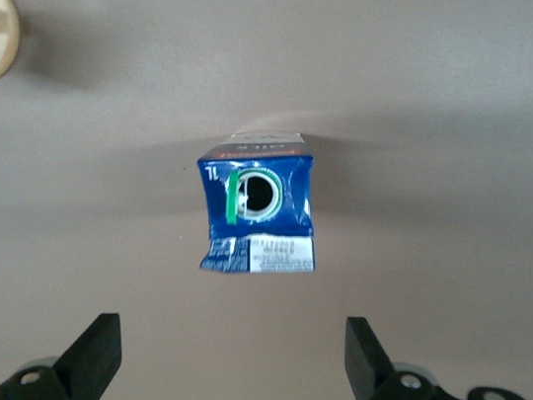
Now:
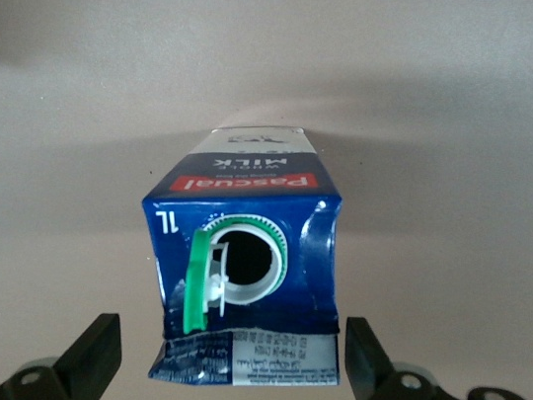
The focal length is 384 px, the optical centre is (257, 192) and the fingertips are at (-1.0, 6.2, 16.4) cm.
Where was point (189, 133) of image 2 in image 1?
[213, 138]
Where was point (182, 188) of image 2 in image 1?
[219, 156]
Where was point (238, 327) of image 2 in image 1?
[253, 233]
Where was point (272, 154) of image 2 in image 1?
[275, 143]
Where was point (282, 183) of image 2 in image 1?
[279, 153]
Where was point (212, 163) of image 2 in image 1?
[235, 147]
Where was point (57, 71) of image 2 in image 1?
[117, 93]
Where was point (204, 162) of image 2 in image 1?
[230, 147]
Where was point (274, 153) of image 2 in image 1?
[276, 143]
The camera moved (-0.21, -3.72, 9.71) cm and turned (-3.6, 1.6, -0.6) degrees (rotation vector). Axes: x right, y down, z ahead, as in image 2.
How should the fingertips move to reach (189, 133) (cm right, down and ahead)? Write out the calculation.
Same point in image 1: (213, 138)
Lens distortion: small
Without the rotation = (213, 138) rotated by (3.6, -1.6, 0.6) degrees = (202, 112)
Disparity in y = 112 - 133 = -21 px
Pixels from centre = 112 - 192 = -80 px
Depth = (focal length * move down - pixels from centre * move ahead) / disparity = (384 * (-3.72) - (-80) * 9.71) / (-21) = (-1428.48 - (-776.8)) / (-21) = -651.68 / (-21) = 31.0 cm
Right of the camera = (x - centre x) * depth / focal length = (189 - 257) * 31.0 / 384 = -5.5 cm
Down from the camera = (y - centre y) * depth / focal length = (133 - 192) * 31.0 / 384 = -4.8 cm
Offset = (right, down, depth) - fingertips = (-5.5, -4.8, 31.0) - (-1.0, 6.2, 16.4) = (-4.5, -11.0, 14.6) cm
Is that point where the fingertips would close? no
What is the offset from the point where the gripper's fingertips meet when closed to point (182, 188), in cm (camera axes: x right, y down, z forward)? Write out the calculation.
Same point in image 1: (219, 156)
Lens distortion: small
Without the rotation = (219, 156) rotated by (3.6, -1.6, 0.6) degrees = (208, 131)
Disparity in y = 131 - 188 = -57 px
Pixels from centre = 131 - 192 = -61 px
Depth = (focal length * move down - pixels from centre * move ahead) / disparity = (384 * (-3.72) - (-61) * 9.71) / (-57) = (-1428.48 - (-592.31)) / (-57) = -836.17 / (-57) = 14.7 cm
Right of the camera = (x - centre x) * depth / focal length = (182 - 257) * 14.7 / 384 = -2.9 cm
Down from the camera = (y - centre y) * depth / focal length = (188 - 192) * 14.7 / 384 = -0.2 cm
Offset = (right, down, depth) - fingertips = (-2.9, -0.2, 14.7) - (-1.0, 6.2, 16.4) = (-1.9, -6.4, -1.7) cm
Is that point where the fingertips would close? no
